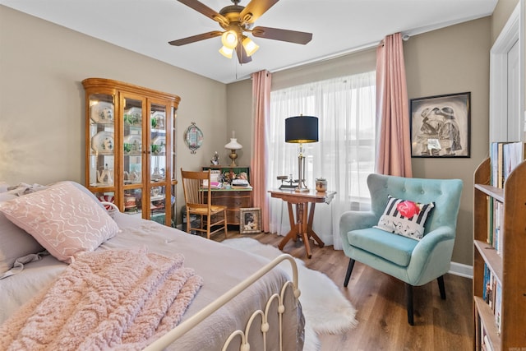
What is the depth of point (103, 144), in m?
2.566
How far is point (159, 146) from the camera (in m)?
2.990
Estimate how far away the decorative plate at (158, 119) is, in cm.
296.9
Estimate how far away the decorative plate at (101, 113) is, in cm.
254.9
